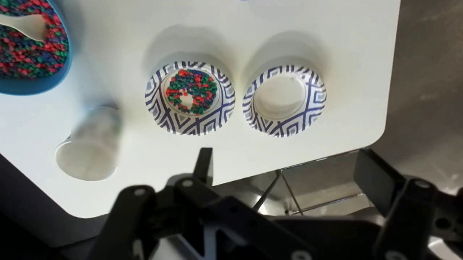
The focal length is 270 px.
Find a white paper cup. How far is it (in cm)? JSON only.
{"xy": [85, 154], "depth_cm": 43.7}
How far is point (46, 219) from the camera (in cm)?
102.3
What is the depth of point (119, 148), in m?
0.419
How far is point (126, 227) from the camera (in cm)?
8.7
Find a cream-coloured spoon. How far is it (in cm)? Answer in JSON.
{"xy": [29, 24], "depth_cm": 34.0}
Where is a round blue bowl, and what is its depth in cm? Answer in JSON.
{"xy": [26, 87], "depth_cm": 38.8}
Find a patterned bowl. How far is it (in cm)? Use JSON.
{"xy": [181, 123], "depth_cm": 49.1}
